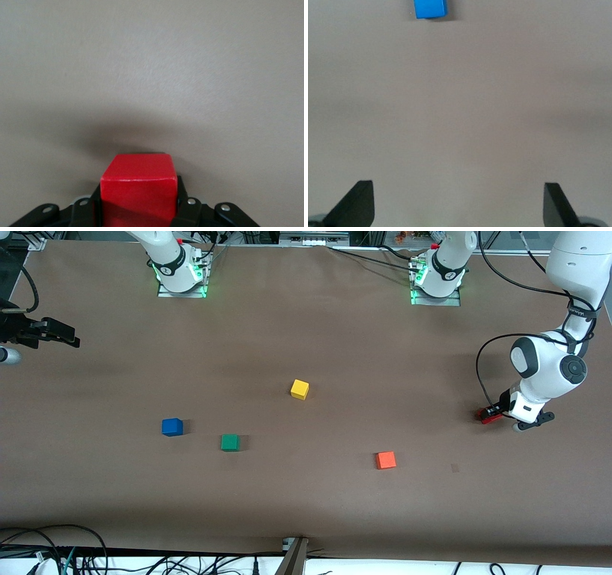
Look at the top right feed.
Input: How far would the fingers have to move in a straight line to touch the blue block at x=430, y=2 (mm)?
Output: 384 mm.
